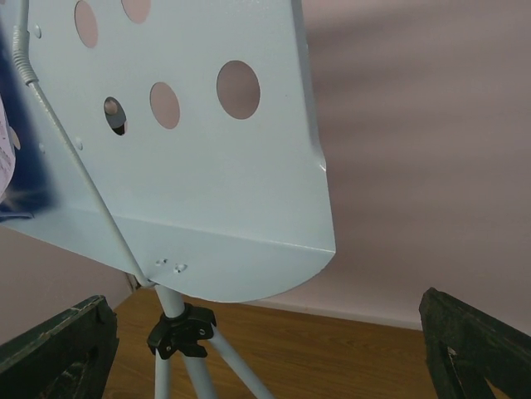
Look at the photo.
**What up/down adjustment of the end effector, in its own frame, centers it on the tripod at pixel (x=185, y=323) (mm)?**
159 mm down

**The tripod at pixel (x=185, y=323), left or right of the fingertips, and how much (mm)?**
75 mm left

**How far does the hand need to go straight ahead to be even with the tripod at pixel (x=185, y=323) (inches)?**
~5.7 in

